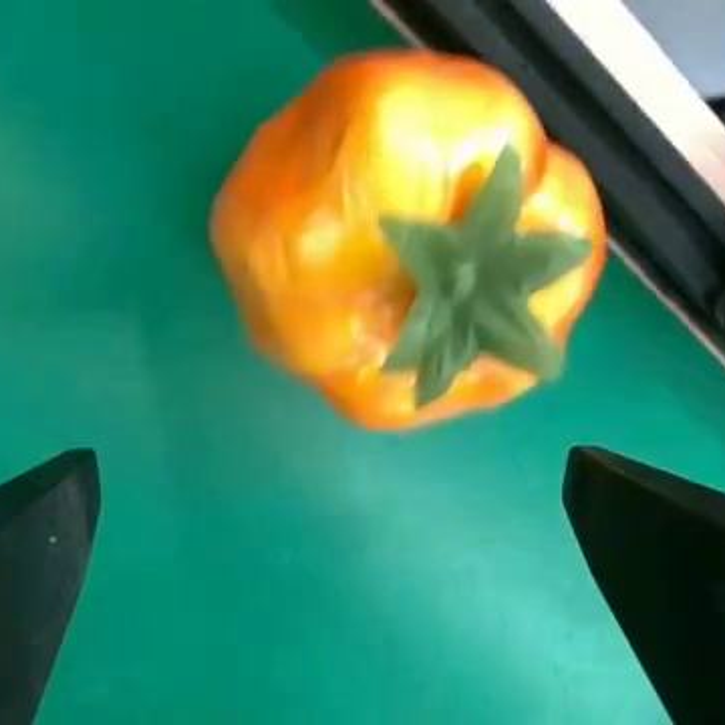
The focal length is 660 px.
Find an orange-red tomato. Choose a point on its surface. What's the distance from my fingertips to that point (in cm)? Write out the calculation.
Where the fingertips would meet: at (347, 476), depth ≈ 10.9 cm
Orange-red tomato: at (401, 230), depth ≈ 11.6 cm
Ahead = object depth − fingertip depth = 11.6 − 10.9 = 0.7 cm
Right of the fingertips ≈ 1.0 cm
Down from the fingertips ≈ -4.2 cm
Distance = √(ahead² + right² + down²) = √(0.7² + 1.0² + (-4.2)²) = 4.4 cm
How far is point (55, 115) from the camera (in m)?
0.163
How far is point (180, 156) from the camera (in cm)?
16.9
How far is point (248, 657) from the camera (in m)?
0.210
